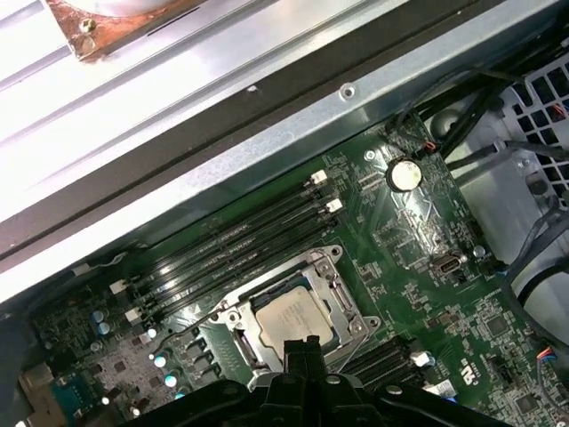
Given 17 centimetres, is the spot at pixel [379, 264] nearer the camera than that? True or false?
Answer: false
Tell me the distance from the viewpoint to the spot at pixel [292, 388]. Reply in plain English.
Answer: It's roughly 10.5 centimetres from the lens.
What is the distance between the camera and the spot at pixel [266, 136]? Reply in plain English.
Answer: Roughly 9.2 centimetres.
